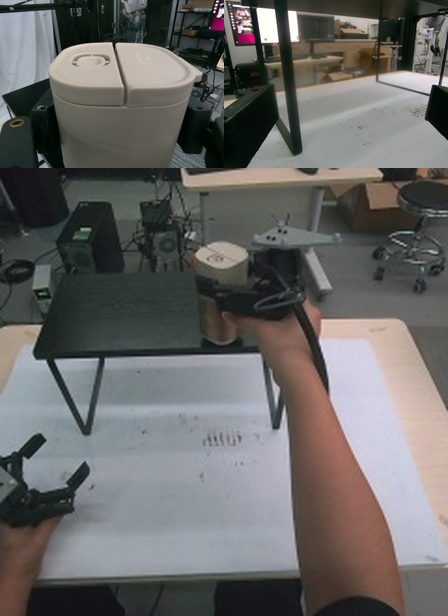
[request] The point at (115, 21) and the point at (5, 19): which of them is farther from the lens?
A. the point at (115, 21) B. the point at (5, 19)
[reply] A
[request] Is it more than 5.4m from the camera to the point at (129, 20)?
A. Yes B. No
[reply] B
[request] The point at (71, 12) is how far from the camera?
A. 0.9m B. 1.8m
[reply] B
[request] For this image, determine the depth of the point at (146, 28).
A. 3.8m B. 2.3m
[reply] B
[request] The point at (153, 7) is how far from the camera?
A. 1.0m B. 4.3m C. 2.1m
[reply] C
